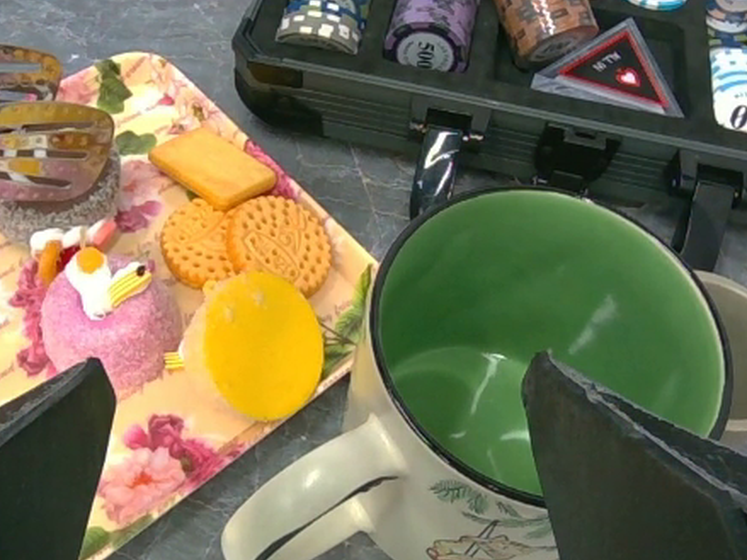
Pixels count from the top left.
> To bring the green-lined mug toward the yellow treat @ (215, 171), should the gripper drag it leftward in the image?
(1) yes
(2) no
(1) yes
> Which direction, left or right, do you sweep the green-lined mug to get it closer to the gripper, as the camera sees it?
(1) left
(2) right
(1) left
> With x growing to the right, is centre_x minus the pink cake's x greater than zero?
(1) yes
(2) no
(1) yes
> For someone standing behind the camera and looking the same way, is the pink cake to their right or left?
(1) left
(2) right
(1) left
> After mirroring the image top-to-bottom, which would appear higher, the green-lined mug or the yellow treat?
(1) the yellow treat
(2) the green-lined mug
(2) the green-lined mug
> With pixel x increasing to the right, is the yellow treat's x-coordinate minus the image centre's x positive or negative?
(1) negative
(2) positive
(1) negative
